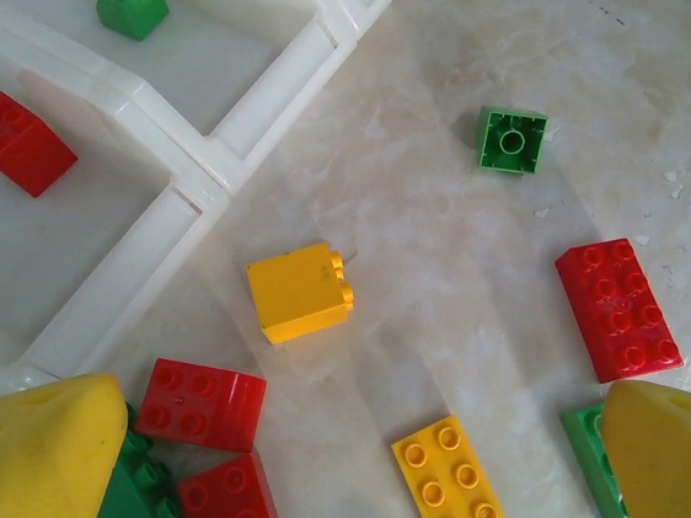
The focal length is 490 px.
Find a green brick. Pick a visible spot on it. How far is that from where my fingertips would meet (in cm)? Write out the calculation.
Where the fingertips would meet: pixel (362, 403), depth ~ 9.4 cm
Green brick: pixel (509, 135), depth ~ 26.7 cm
Forward = object depth - fingertip depth = 26.7 - 9.4 = 17.3 cm
Right of the fingertips ~ 8.3 cm
Down from the fingertips ~ -8.4 cm
Straight-line distance = sqrt(forward**2 + right**2 + down**2) = sqrt(17.3**2 + 8.3**2 + (-8.4)**2) = 20.9 cm
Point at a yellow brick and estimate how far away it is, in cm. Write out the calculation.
Position in the image: (449, 486)
Edges: (413, 497), (479, 465)
Apparent size = sqrt((479 - 413)**2 + (497 - 465)**2) = 73 px
True size ~ 3.0 cm
Depth = focal length * true size / apparent size = 490 * 3.0 / 73 = 20.1 cm
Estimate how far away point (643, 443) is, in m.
0.08
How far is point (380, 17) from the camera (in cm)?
32.7
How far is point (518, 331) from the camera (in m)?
0.24
